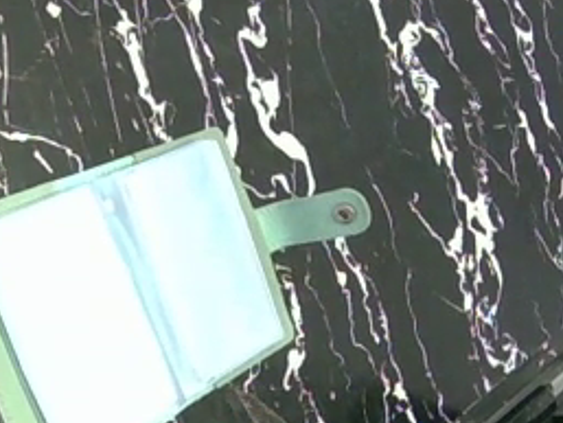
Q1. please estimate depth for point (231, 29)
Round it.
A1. 17 in

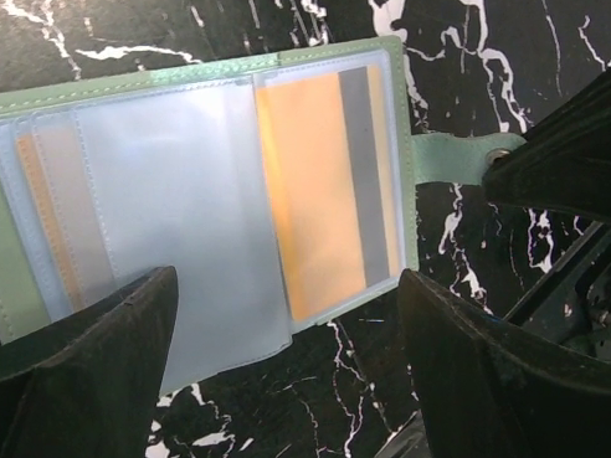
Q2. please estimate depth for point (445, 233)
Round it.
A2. 9 in

